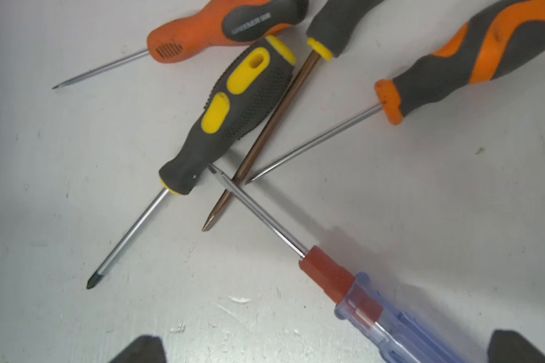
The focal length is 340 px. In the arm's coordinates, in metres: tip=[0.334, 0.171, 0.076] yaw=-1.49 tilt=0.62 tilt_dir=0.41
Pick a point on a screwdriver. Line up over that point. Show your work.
Screwdriver: at (256, 8)
Spot straight below the gripper: (330, 292)
Gap right in the image ≈ -0.031 m
Gap up in the image ≈ 0.113 m
Image right, in the arm's axes = (cos(yaw), sin(yaw)) = (cos(-1.49), sin(-1.49)) = (0.081, -0.997)
Image up, in the arm's axes = (-sin(yaw), cos(yaw)) = (0.997, 0.081)
Move = gap right × image right + gap up × image up = -0.031 × (0.081, -0.997) + 0.113 × (0.997, 0.081) = (0.110, 0.040) m
Goal = tip + move = (0.334, 0.171) + (0.110, 0.040) = (0.444, 0.211) m
Length of the move = √(0.110² + 0.040²) = 0.117 m
Lined up to begin with (within 0.02 m)? 0.117 ≥ 0.02, so no
